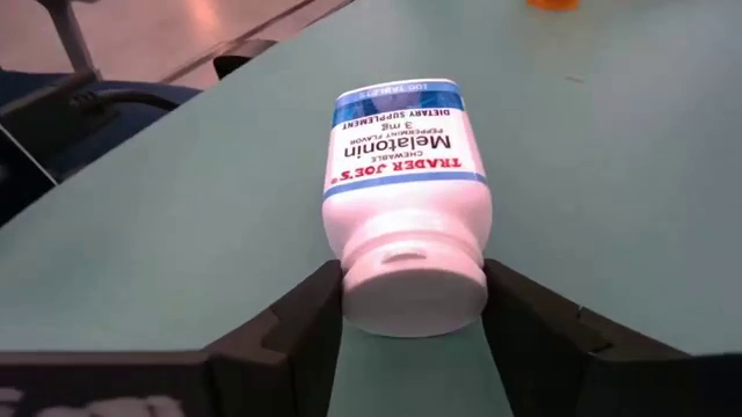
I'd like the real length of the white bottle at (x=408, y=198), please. Roughly 8 centimeters.
